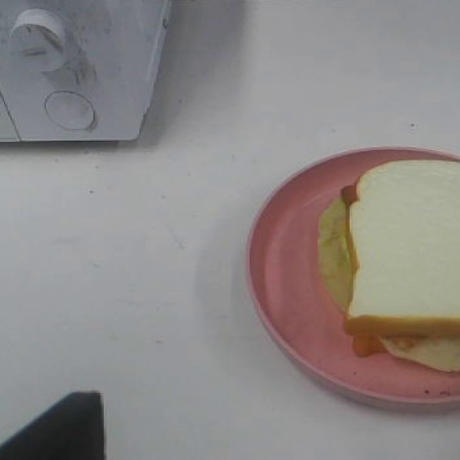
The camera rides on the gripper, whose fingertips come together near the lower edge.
1. What's the remaining forward stroke to the sandwich at pixel x=438, y=254, in centimetres? Roughly is fine. Just the number.
27
2. How far in front of the end effector tip, along its axis, is the pink plate at pixel x=287, y=313, in centimetres? Roughly is fine. Just the number.
29
3. Is the gripper's aim off the sandwich at pixel x=438, y=254 by no more than 4.6 cm? True or false?
False
